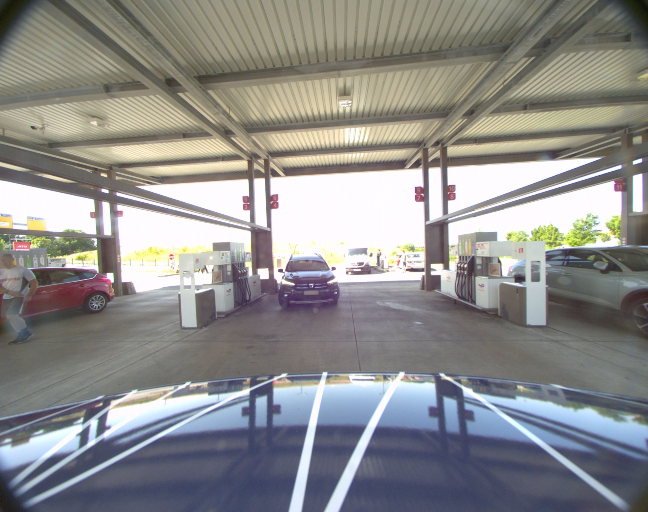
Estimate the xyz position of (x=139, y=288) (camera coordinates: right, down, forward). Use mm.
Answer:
(-11478, 1843, 14039)

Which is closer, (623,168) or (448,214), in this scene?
(623,168)

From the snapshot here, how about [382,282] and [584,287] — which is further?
[382,282]

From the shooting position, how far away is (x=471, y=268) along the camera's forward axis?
231 inches

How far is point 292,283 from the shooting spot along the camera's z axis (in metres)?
6.33

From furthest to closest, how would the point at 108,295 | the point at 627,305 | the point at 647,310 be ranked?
1. the point at 108,295
2. the point at 627,305
3. the point at 647,310

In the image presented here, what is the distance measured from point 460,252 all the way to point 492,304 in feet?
5.79

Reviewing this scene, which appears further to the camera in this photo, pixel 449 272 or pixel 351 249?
pixel 351 249

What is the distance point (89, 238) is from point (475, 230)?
4016 centimetres

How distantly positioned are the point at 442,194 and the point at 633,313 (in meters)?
6.08

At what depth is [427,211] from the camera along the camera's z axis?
8.65m

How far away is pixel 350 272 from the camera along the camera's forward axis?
17.1 meters

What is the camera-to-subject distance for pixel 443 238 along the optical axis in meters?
8.84

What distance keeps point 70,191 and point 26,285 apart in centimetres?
382

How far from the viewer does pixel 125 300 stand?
9.89 m

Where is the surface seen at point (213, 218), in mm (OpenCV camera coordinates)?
(-2587, -920, 5243)

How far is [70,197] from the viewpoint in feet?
10.3

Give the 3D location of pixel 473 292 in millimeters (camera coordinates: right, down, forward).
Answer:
(3835, 881, 5870)

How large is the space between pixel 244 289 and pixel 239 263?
2.88ft

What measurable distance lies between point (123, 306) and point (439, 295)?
11590 mm

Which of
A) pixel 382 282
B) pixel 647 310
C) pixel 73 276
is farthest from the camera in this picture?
pixel 382 282

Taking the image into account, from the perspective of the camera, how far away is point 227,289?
20.4 ft

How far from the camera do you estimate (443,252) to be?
29.0 ft
